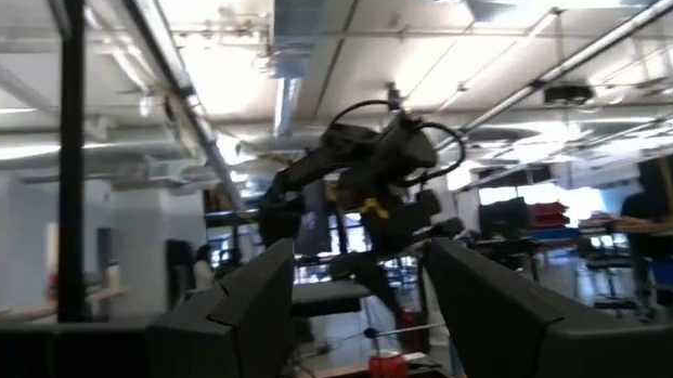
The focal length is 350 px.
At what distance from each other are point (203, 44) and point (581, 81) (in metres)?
4.079

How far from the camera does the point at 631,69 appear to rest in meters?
3.822

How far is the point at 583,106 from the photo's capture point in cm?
451.0

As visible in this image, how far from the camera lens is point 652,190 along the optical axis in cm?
316.0

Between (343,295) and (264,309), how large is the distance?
45.97 inches

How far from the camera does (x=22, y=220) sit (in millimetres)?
4151

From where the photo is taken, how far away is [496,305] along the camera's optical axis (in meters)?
0.071

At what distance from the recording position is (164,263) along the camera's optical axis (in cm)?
477.0

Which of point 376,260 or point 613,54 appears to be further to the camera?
point 613,54

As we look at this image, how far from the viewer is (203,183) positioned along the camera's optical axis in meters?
4.979

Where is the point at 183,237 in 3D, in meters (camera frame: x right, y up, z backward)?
(-2.110, -0.673, -4.815)

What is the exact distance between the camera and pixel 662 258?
132.41 inches

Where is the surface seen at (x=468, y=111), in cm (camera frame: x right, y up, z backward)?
(173.0, 102.1, -459.5)

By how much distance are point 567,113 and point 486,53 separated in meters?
1.960

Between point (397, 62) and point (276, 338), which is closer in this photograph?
point (276, 338)

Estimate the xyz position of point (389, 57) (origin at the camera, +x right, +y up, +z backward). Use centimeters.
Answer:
(52.3, 129.3, -346.5)

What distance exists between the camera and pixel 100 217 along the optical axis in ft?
15.261

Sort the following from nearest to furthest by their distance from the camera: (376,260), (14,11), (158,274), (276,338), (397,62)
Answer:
(276,338)
(376,260)
(14,11)
(397,62)
(158,274)

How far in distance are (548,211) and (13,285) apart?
20.986 ft

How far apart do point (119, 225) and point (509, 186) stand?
5.452 meters

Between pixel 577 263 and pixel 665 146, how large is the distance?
2.136 metres

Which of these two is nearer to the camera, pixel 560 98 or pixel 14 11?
pixel 14 11

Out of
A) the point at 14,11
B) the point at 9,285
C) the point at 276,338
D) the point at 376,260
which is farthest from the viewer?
the point at 9,285
